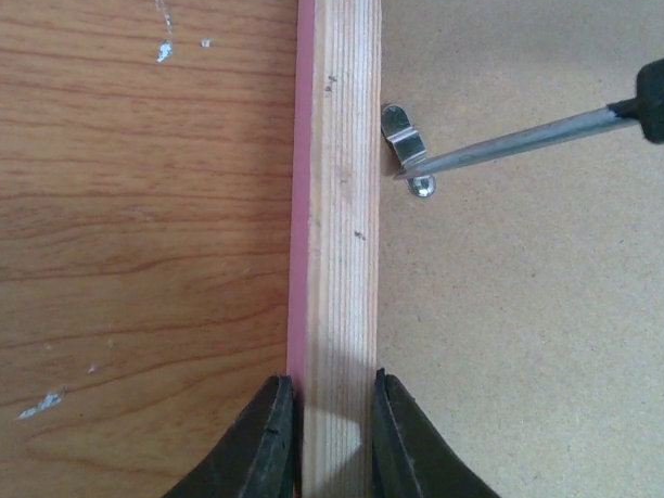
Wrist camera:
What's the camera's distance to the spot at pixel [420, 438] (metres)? 0.064 metres
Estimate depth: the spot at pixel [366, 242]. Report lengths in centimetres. 8.7 centimetres
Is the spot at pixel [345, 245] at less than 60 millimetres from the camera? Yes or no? no
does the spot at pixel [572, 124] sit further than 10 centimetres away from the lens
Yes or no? no
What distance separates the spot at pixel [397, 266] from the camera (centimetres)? 10.6 centimetres
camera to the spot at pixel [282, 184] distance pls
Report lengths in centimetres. 10.5 centimetres
